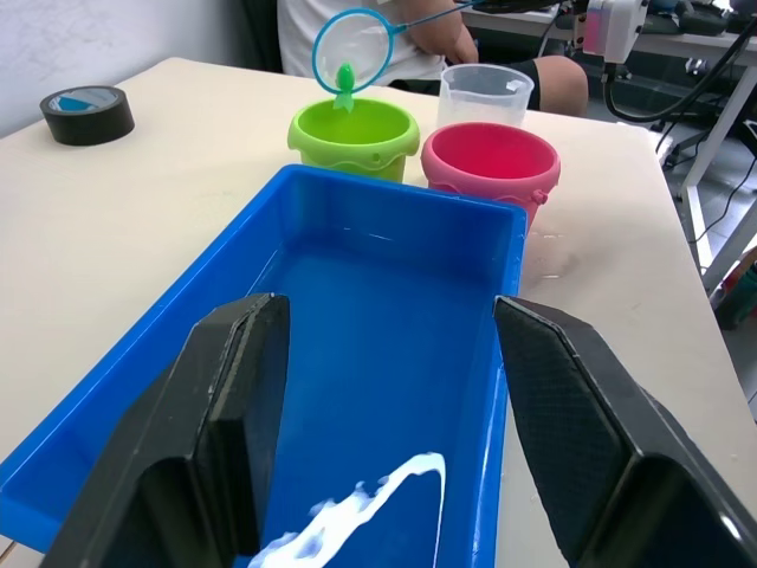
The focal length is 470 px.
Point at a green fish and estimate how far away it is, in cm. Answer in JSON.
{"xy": [345, 76], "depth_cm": 43.7}
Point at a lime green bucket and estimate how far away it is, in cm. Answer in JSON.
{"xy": [380, 148], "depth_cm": 36.7}
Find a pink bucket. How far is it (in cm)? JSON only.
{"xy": [498, 162], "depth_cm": 40.3}
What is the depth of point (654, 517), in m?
0.058
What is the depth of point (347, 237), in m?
0.377
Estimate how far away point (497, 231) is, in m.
0.336
